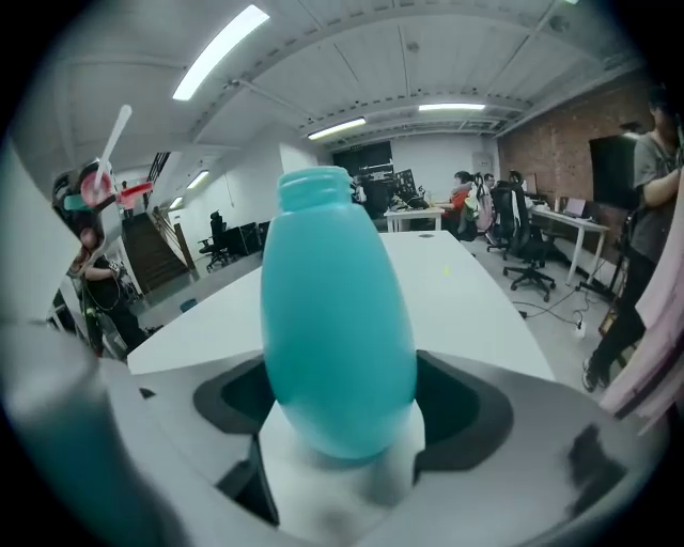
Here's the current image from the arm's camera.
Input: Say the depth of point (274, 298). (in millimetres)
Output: It's 59 millimetres away.
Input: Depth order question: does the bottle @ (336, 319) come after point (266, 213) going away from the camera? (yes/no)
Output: no
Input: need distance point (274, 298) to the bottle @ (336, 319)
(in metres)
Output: 0.026 metres
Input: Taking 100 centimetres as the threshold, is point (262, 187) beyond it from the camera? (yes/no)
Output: yes
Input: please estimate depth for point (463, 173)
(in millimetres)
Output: It's roughly 1503 millimetres from the lens.
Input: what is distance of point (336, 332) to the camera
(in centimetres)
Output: The camera is 5.3 centimetres from point (336, 332).
